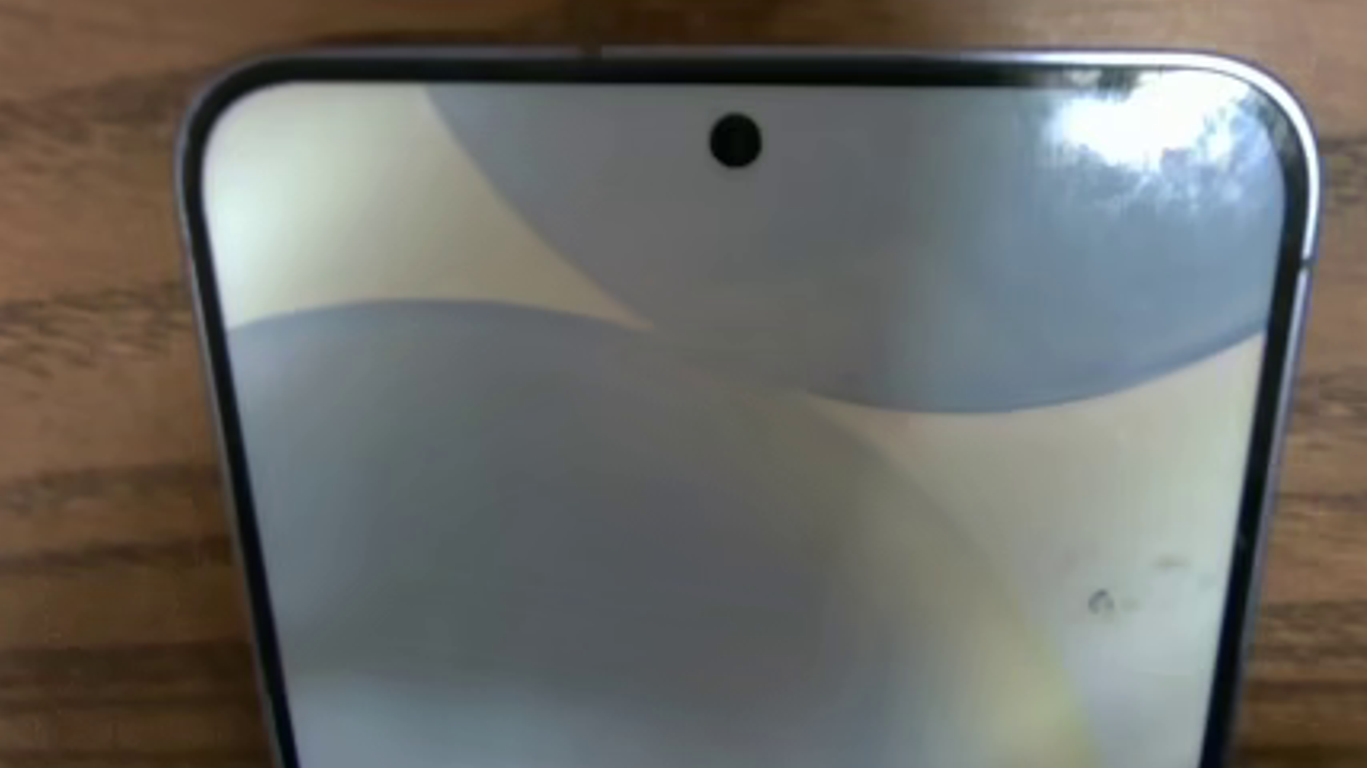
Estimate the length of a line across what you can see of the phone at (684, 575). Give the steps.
Actual size ≈ 8.3 cm
Edge pixels: (244, 575), (1256, 575)
Size in pixels = 1256 - 244 = 1012 px
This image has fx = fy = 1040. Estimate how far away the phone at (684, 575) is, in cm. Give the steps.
Depth = focal length × actual size / size in pixels = 1040 × 8.3 / 1012 = 8.5 cm
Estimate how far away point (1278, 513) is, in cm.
8.4
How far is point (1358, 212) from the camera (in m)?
0.077
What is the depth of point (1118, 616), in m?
0.086
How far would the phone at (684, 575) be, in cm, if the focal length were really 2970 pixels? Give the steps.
Depth = focal length × actual size / size in pixels = 2970 × 8.3 / 1012 = 24.4 cm
